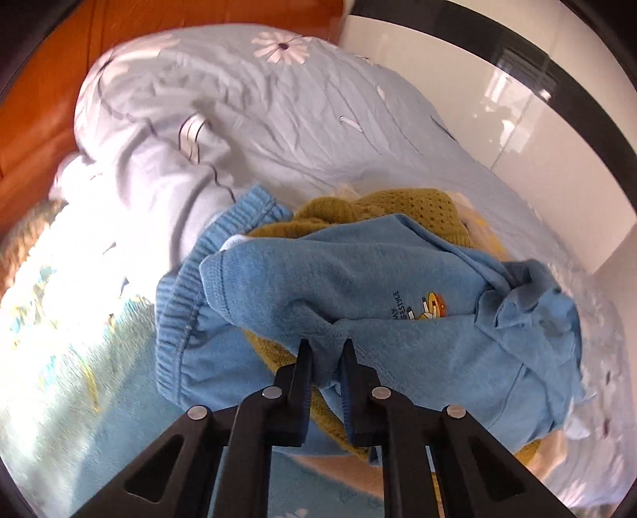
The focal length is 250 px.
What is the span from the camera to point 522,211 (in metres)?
0.640

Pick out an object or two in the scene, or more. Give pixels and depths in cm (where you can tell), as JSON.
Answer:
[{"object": "ribbed waistband", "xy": [187, 311], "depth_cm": 13.9}, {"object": "orange wooden headboard", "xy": [32, 120]}, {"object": "mustard knit", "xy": [398, 203], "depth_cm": 22.1}]

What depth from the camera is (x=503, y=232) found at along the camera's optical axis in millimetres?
475

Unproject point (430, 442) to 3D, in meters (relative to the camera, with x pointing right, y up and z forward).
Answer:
(0.035, -0.052, 0.061)

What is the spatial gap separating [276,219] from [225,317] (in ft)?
0.251

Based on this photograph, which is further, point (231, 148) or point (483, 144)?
point (483, 144)

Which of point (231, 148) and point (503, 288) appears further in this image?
point (231, 148)

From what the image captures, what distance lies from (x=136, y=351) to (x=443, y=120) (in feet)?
4.663

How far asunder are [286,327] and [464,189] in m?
0.636

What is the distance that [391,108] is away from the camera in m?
0.547

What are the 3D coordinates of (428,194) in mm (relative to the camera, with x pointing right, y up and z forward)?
(111, 91, 230)

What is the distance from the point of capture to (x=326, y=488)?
0.156 metres

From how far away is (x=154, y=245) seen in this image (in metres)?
0.154

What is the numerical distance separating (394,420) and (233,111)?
0.357 m

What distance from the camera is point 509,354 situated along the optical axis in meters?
0.155

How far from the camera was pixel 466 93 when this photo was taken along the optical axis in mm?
782

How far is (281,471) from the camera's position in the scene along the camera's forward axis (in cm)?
15.8

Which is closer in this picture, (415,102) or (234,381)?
(234,381)
